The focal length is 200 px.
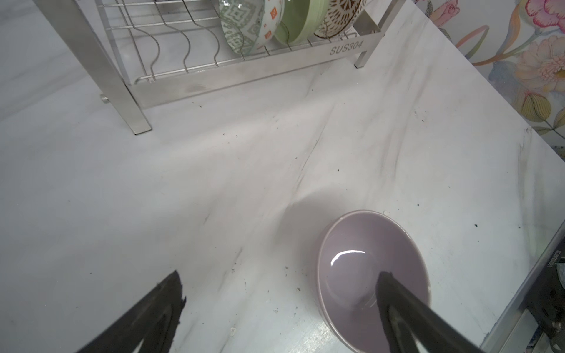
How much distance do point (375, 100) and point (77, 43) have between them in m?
0.390

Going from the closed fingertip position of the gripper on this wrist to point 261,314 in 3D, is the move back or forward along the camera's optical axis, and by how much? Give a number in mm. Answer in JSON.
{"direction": "forward", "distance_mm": 113}

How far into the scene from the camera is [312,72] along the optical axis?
1.155 ft

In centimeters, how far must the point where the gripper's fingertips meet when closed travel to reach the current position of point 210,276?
14.7

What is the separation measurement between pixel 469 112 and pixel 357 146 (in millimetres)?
291

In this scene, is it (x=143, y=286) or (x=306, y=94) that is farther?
(x=306, y=94)

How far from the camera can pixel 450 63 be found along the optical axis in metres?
0.456

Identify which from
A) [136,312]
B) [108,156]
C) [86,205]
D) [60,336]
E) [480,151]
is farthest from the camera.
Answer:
[480,151]

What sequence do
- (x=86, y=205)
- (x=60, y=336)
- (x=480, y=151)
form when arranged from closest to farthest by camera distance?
1. (x=60, y=336)
2. (x=86, y=205)
3. (x=480, y=151)

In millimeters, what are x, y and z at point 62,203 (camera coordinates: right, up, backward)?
(-227, -31, -206)

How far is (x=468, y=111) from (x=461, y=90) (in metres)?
0.054

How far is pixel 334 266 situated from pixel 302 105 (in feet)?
0.738

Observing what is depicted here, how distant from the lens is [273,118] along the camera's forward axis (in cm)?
30.0

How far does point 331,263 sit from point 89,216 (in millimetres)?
271

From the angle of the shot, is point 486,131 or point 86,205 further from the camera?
point 486,131

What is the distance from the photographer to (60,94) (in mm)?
247

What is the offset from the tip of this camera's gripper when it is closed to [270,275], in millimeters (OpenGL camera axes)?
(-10, -58, -129)

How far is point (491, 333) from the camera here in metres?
0.250

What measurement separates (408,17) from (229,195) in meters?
0.595

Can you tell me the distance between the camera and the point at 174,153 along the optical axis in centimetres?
25.0

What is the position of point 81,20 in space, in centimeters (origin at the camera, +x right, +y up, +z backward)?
(-13.6, 9.7, -13.5)

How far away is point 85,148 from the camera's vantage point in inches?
9.05

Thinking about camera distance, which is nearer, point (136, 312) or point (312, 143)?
point (136, 312)

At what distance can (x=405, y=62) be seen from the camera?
0.421 m

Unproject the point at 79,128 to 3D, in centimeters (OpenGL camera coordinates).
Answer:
(-24.0, 4.9, -23.7)

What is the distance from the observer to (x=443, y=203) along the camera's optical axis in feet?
1.011

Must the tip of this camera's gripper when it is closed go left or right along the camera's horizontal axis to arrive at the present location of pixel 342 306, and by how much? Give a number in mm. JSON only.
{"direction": "right", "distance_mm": 71}
